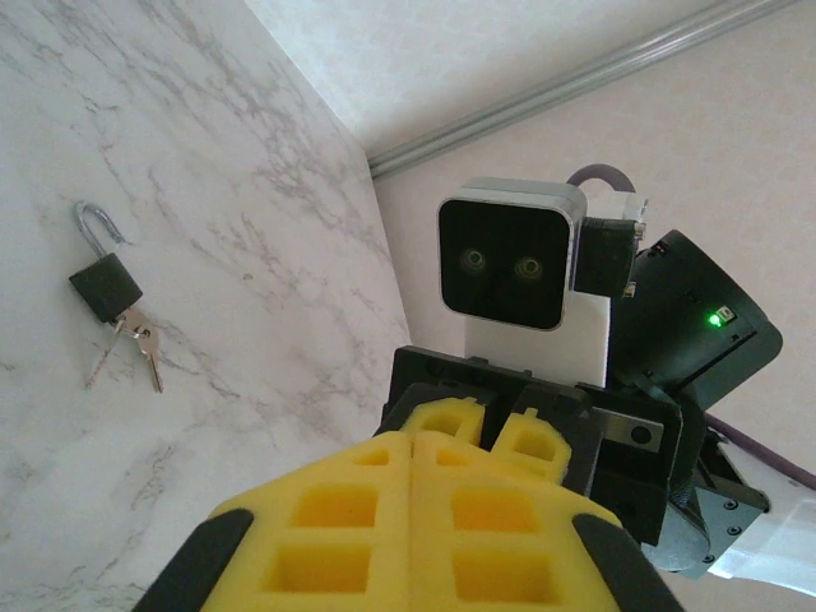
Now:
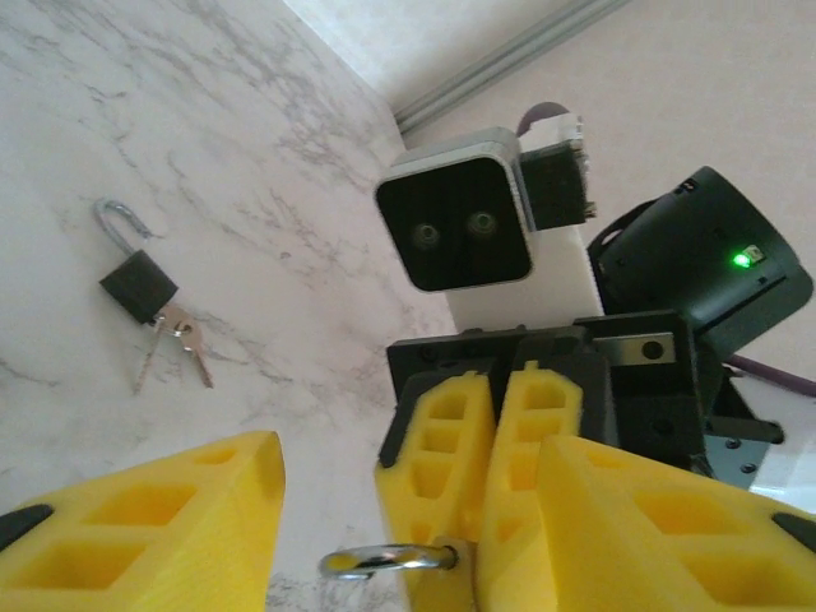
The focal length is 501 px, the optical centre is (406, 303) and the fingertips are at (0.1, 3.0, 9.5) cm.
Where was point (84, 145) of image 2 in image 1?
[73, 150]
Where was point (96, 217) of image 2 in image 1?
[74, 217]
